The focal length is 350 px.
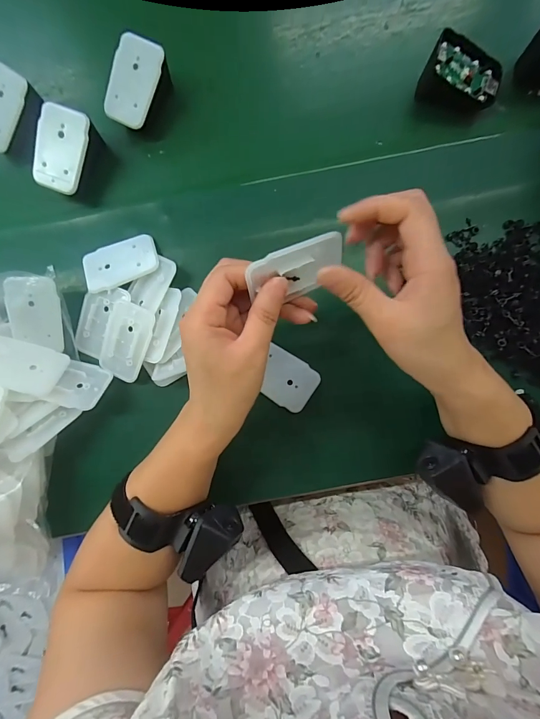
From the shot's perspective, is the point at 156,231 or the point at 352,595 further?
the point at 156,231

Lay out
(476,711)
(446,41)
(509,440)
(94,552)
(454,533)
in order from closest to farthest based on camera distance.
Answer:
1. (476,711)
2. (509,440)
3. (94,552)
4. (446,41)
5. (454,533)

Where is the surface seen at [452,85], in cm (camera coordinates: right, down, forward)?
(15.9, -24.0, 30.8)

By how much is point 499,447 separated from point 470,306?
0.139 m

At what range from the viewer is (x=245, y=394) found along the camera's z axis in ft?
0.764

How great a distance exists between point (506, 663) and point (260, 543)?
21.8cm

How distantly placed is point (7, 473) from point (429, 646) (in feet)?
1.092

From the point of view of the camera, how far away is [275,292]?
0.231m

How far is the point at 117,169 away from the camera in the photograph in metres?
0.348

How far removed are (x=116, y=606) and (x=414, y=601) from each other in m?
0.209

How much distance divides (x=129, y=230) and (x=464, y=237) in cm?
31.5

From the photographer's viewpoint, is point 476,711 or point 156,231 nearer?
point 476,711

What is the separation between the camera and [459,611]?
0.217 meters

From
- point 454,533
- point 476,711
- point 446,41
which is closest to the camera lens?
point 476,711

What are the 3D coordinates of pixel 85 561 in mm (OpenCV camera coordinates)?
(-143, 156, 272)

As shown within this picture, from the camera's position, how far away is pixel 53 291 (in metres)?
0.307

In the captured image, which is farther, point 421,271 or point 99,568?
point 99,568

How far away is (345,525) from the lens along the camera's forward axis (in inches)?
13.71

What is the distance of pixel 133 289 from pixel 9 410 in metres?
0.145

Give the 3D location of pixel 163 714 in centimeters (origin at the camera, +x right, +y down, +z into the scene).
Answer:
(-5.4, 17.9, 17.8)

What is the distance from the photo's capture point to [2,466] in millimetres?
295

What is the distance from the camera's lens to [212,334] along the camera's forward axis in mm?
223

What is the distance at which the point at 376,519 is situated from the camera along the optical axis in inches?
13.99
